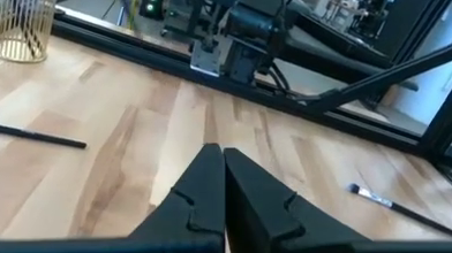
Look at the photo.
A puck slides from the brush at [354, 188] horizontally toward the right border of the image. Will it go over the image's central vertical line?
no
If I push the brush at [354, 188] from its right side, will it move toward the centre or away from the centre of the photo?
toward the centre
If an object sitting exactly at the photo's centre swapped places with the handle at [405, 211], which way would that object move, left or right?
right
